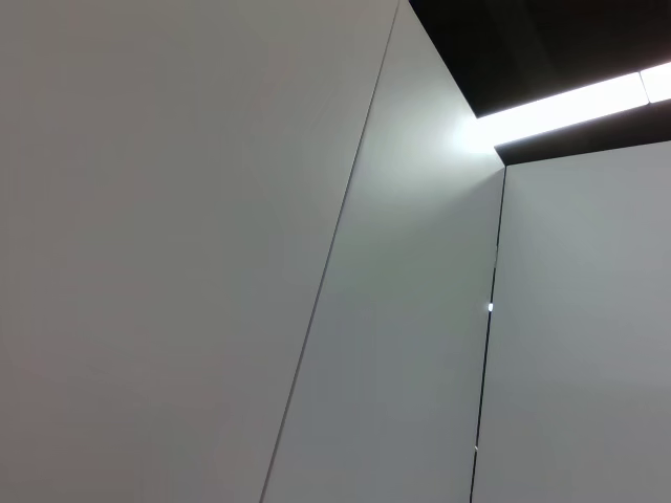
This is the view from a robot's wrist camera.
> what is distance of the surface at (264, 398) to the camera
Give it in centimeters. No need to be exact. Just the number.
54
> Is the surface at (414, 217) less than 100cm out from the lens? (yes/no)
yes
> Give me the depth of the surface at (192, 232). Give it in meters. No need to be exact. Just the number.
0.49
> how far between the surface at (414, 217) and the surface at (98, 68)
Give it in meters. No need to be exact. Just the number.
0.46
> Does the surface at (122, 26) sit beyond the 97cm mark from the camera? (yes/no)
no
